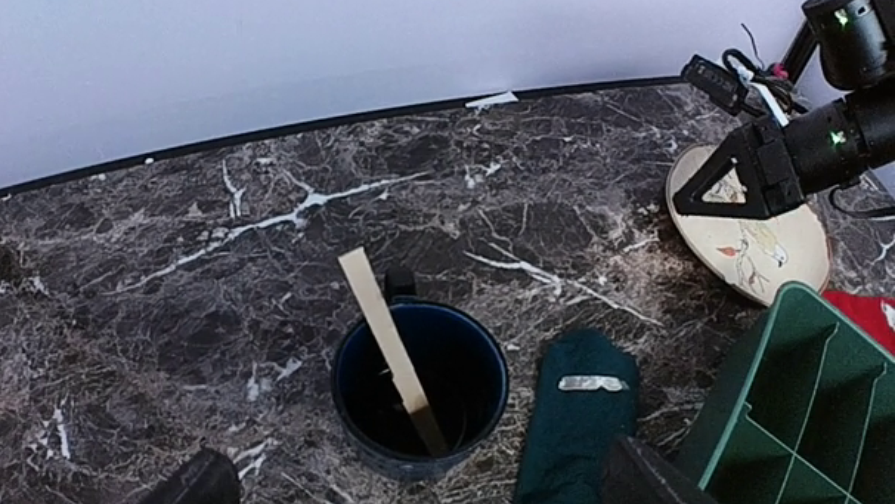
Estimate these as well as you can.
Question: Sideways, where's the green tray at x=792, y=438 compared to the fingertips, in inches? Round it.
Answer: 9 in to the right, more or less.

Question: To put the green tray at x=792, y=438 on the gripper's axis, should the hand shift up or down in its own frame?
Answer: The gripper should go down.

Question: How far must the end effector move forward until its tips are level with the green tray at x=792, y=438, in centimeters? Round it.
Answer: Close to 9 cm.

